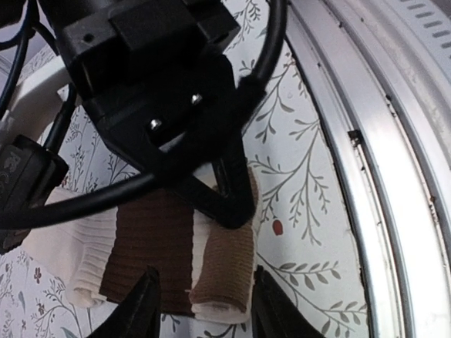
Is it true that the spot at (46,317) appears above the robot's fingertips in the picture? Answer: no
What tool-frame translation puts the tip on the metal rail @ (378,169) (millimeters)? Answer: 89mm to the right / 28mm up / 39mm forward
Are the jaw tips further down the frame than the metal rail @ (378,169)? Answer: yes
